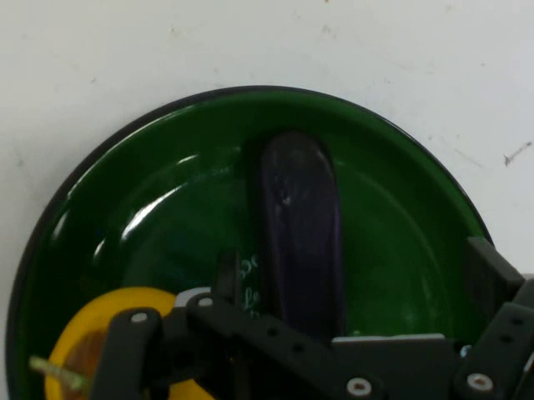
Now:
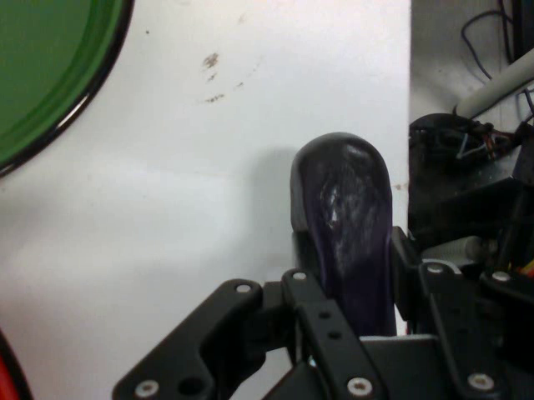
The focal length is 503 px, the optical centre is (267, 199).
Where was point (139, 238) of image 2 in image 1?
out of view
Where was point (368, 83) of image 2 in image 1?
out of view
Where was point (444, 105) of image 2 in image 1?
out of view
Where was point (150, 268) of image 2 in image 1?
out of view
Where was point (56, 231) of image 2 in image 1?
out of view
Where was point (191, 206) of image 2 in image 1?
out of view
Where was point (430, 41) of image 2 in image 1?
out of view
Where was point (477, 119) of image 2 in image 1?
out of view
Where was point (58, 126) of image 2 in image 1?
out of view
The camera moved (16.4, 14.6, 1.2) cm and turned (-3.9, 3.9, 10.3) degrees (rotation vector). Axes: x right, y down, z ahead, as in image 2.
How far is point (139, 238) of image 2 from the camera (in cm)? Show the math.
In image 1: out of view, so can't triangulate
Depth by eye ≈ 24.5 cm
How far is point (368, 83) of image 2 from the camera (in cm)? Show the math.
In image 1: out of view, so can't triangulate
Depth by eye ≈ 27.8 cm
